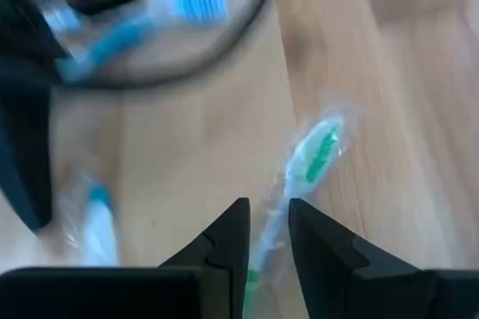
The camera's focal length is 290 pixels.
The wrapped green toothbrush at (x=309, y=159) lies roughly 2.8 centimetres from the fingertips.
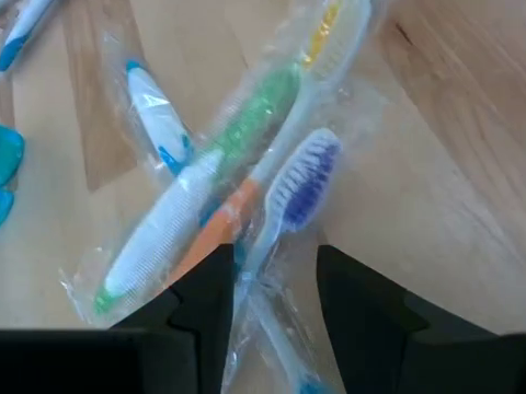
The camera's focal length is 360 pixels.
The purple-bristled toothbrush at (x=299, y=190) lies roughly 2.3 centimetres from the fingertips.
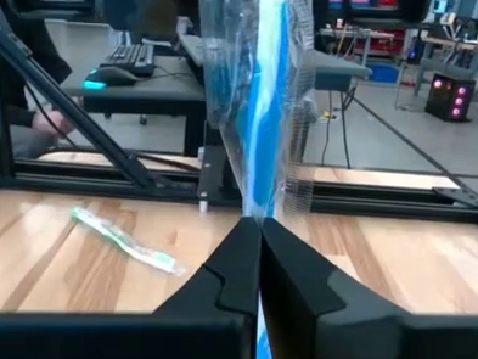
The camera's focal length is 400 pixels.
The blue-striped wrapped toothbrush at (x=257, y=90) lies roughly 4.2 centimetres from the fingertips.
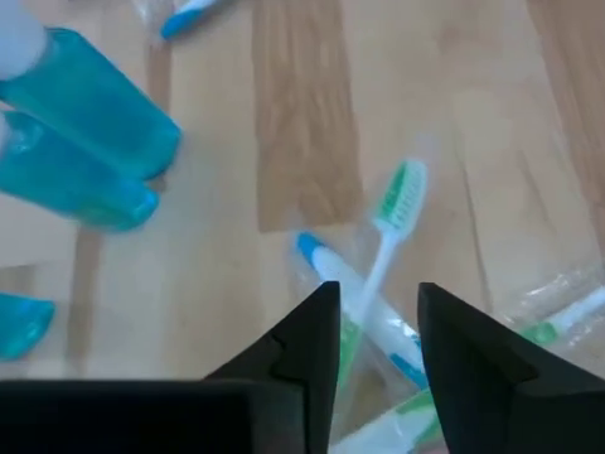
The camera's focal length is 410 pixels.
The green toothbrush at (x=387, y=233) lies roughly 5.9 centimetres from the fingertips.
